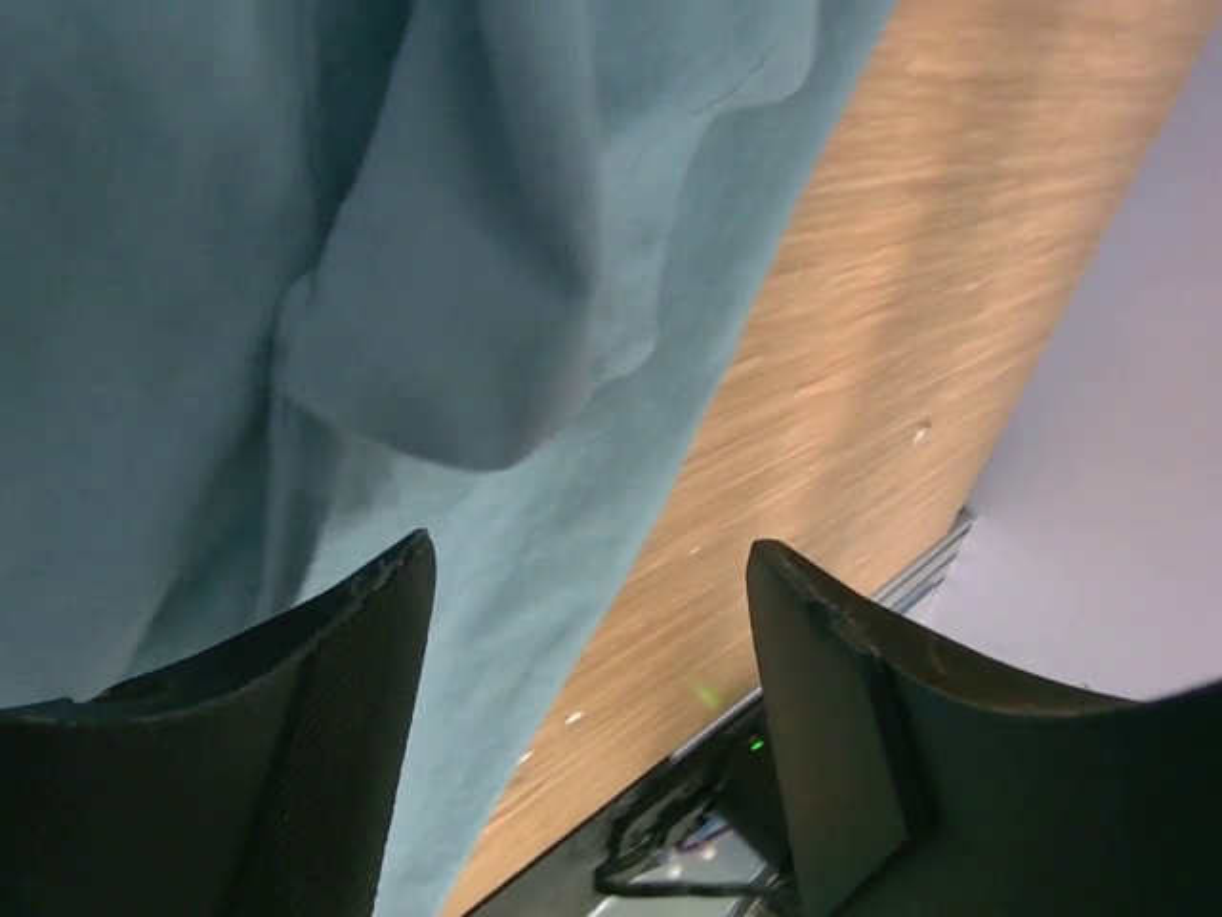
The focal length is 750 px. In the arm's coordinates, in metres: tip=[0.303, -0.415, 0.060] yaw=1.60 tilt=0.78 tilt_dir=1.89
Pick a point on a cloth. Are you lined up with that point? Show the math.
Cloth: pixel (358, 277)
Where the gripper would land if lowered vertically: (502, 482)
Gap right in the picture ≈ -0.024 m
Gap up in the picture ≈ 0.057 m
Picture right, in the arm's axes = (cos(yaw), sin(yaw)) = (cos(1.60), sin(1.60)) = (-0.029, 1.000)
Picture up, in the arm's axes = (-sin(yaw), cos(yaw)) = (-1.000, -0.029)
Move = gap right × picture right + gap up × picture up = -0.024 × (-0.029, 1.000) + 0.057 × (-1.000, -0.029) = (-0.056, -0.026) m
Target = tip + move = (0.303, -0.415) + (-0.056, -0.026) = (0.247, -0.441) m
Distance to move = √((-0.056)² + (-0.026)²) = 0.062 m
Lined up (within 0.02 m)? 0.062 ≥ 0.02, so no
